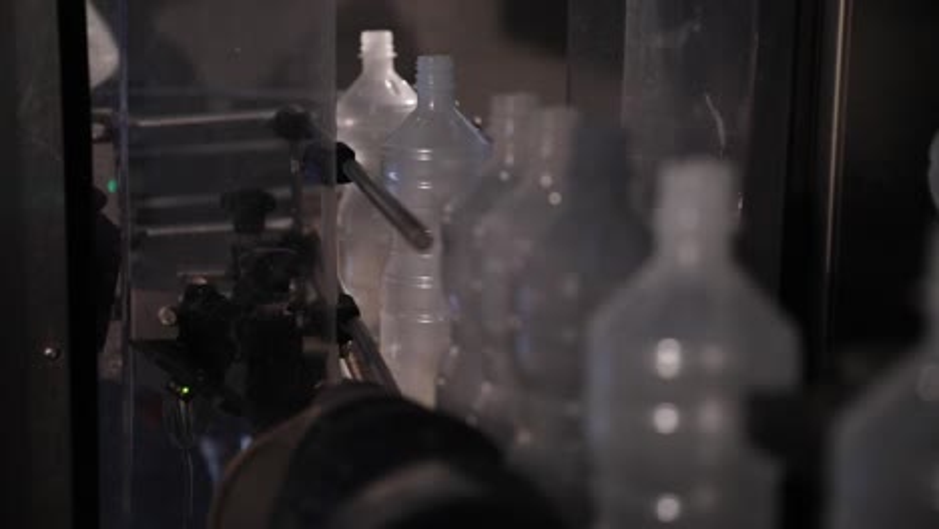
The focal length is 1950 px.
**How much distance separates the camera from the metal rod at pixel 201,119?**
1.58 m

